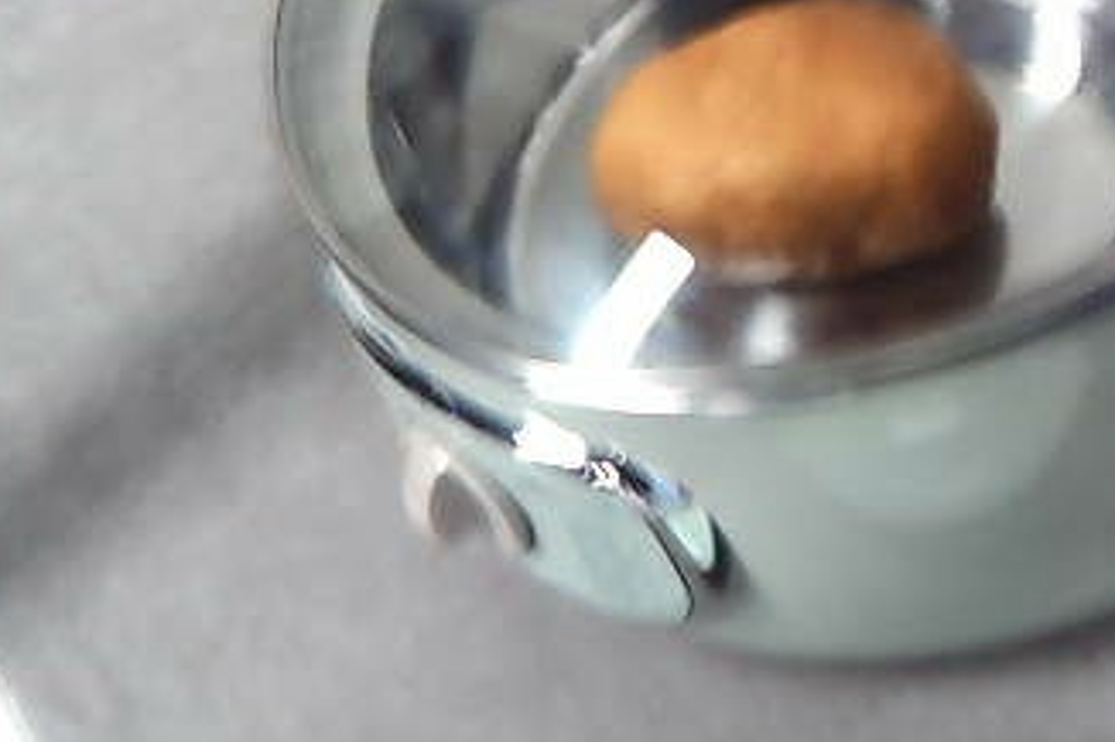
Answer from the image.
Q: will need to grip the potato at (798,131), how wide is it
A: roughly 6.1 centimetres
